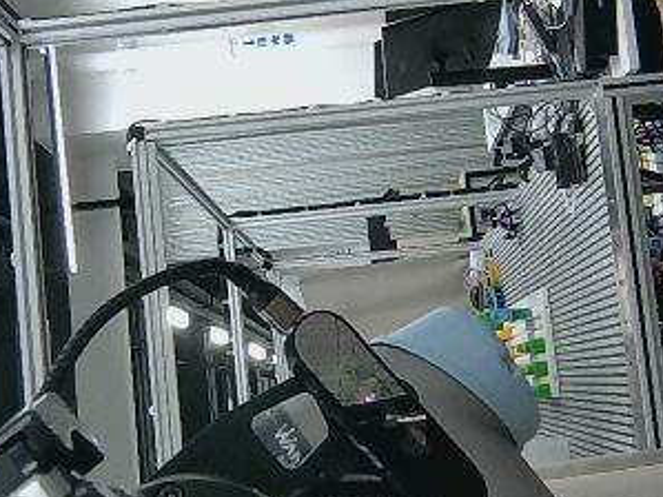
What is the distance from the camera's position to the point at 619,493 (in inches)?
73.38

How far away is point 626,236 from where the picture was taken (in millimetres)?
2015

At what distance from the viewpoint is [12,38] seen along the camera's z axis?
1480 mm

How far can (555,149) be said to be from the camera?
2.378 meters

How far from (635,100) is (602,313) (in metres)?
0.456

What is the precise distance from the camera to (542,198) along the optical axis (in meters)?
2.758

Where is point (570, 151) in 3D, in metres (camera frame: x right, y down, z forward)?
(0.533, -0.214, 2.275)

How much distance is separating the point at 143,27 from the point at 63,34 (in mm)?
116

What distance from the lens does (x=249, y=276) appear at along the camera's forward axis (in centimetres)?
37.2

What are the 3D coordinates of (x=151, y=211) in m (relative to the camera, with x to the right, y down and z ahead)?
(-0.398, -0.080, 2.285)

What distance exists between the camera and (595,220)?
218.8 centimetres

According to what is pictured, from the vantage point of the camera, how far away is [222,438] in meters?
0.353

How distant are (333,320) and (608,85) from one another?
6.094 ft

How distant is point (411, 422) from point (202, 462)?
0.073m

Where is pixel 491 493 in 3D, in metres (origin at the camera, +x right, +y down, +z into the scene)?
(0.067, 0.103, 0.423)

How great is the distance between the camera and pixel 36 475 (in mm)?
225
